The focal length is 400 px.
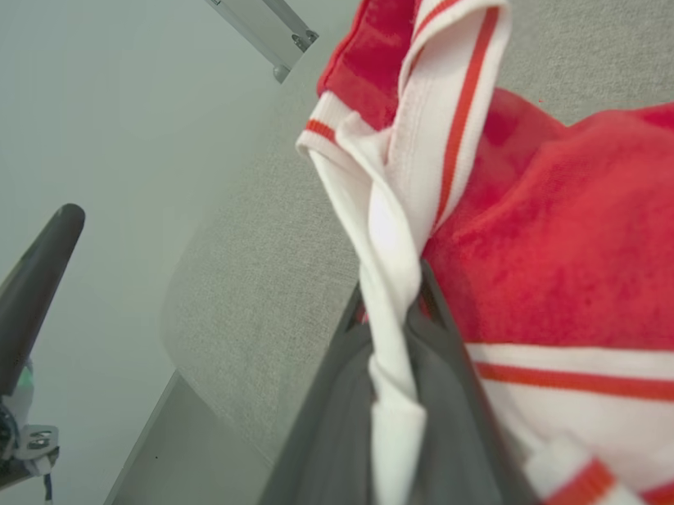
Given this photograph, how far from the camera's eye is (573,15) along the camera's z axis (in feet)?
0.745

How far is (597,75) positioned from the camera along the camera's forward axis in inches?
7.82

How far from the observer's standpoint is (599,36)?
0.681 ft

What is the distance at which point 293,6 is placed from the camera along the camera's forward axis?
0.915 meters

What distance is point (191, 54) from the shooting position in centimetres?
77.2

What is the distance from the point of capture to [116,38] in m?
0.686

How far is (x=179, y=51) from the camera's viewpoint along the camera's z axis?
0.765 m

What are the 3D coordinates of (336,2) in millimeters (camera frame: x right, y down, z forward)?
(-2, -525, 825)

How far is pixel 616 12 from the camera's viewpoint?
20.6 centimetres

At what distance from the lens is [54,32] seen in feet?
2.083
